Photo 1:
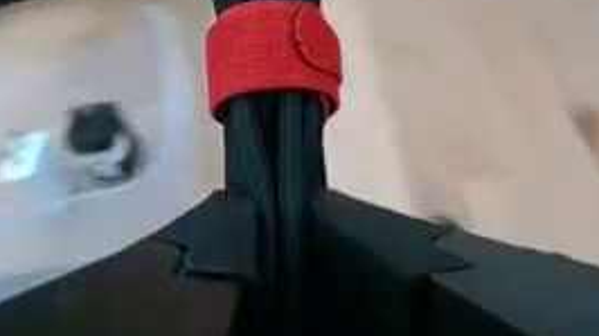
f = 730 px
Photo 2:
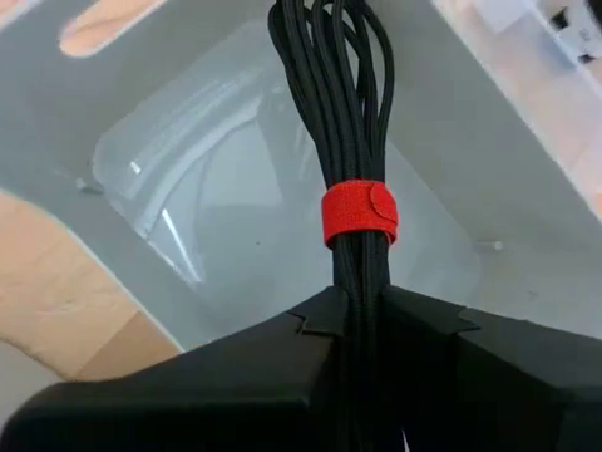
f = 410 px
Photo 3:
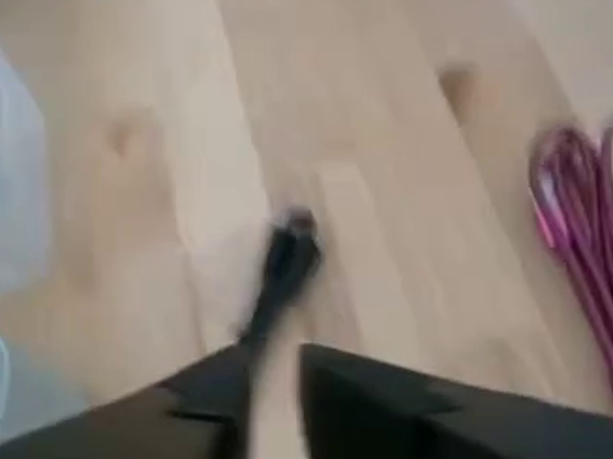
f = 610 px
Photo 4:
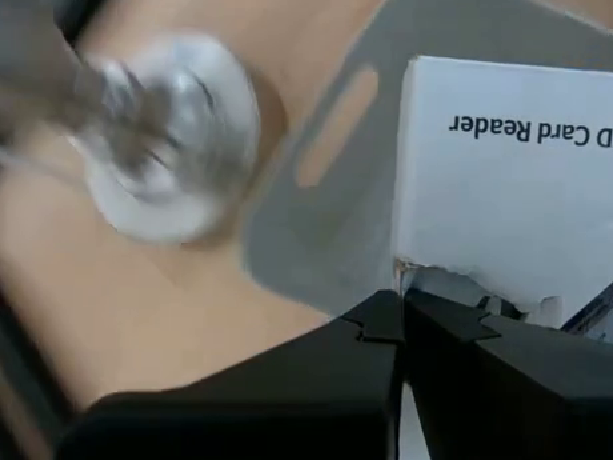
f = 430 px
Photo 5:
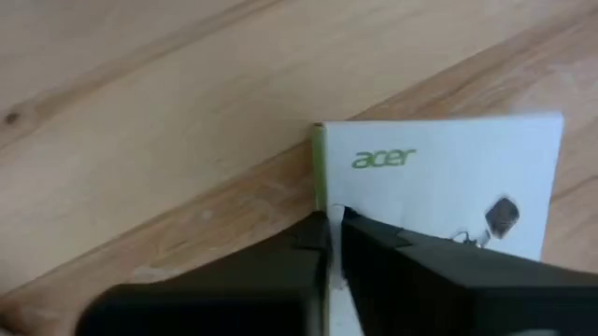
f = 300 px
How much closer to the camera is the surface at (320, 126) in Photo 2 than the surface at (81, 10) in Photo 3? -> 28.5 centimeters
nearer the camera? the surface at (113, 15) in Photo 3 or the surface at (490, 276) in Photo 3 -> The surface at (490, 276) in Photo 3
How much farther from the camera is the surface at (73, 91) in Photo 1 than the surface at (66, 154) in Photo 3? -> 19.3 centimeters
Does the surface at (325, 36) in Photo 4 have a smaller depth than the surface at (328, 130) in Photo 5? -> No
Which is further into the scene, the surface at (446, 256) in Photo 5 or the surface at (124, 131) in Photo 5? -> The surface at (124, 131) in Photo 5
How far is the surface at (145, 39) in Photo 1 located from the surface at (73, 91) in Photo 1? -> Roughly 6.9 centimeters
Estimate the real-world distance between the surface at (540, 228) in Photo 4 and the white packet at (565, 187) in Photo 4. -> Roughly 1.1 centimeters
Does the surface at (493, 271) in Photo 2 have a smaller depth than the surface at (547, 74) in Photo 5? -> No
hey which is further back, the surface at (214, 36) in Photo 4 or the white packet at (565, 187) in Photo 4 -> The surface at (214, 36) in Photo 4
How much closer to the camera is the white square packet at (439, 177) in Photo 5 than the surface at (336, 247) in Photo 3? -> 18.3 centimeters
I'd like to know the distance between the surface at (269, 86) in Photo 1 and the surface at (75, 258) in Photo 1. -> Roughly 36.9 centimeters
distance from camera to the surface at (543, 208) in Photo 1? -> Roughly 39.1 centimeters
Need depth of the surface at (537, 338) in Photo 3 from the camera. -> Roughly 24.9 centimeters
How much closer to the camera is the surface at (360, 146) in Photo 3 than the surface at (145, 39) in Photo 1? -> 24.7 centimeters
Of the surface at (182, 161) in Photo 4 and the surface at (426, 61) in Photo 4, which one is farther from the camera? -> The surface at (182, 161) in Photo 4
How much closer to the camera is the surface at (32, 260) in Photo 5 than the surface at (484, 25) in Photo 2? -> 13.6 centimeters
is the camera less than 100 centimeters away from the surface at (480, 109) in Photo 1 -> Yes
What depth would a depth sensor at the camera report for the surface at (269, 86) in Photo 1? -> Roughly 10.3 centimeters
